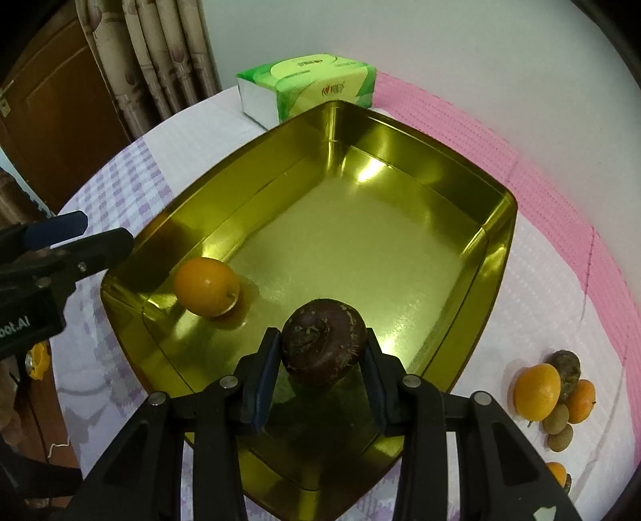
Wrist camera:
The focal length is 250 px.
Q1. A point one quarter of the way from the small orange fruit at pixel (205, 284) toward the dark brown fruit at pixel (323, 335) lies on which side of the small orange fruit at pixel (205, 284), right or left?
[A] right
[B] left
A1. A

Q2. In which direction, rightward or leftward from the camera, would a sideways sweep of the dark brown fruit at pixel (323, 335) bring it into contact with the small orange fruit at pixel (205, 284)?
[A] leftward
[B] rightward
A2. A

